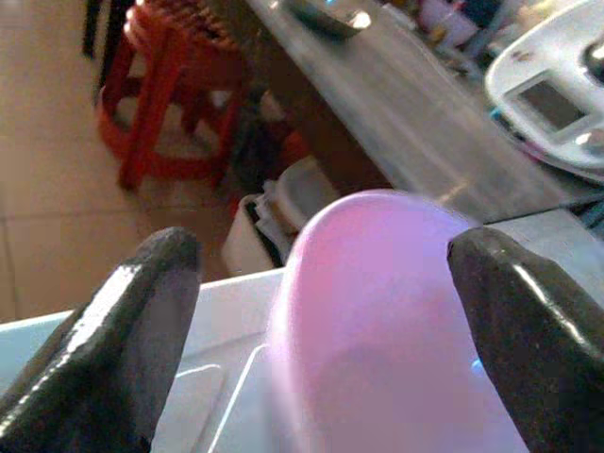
[request] Where along the depth axis is pixel (520, 249), counting from the camera?
[reply] 83mm
[request] Depth to pixel (567, 174), please.
[reply] 599mm
[request] How far back from the lens is pixel (22, 284)?
[reply] 787mm
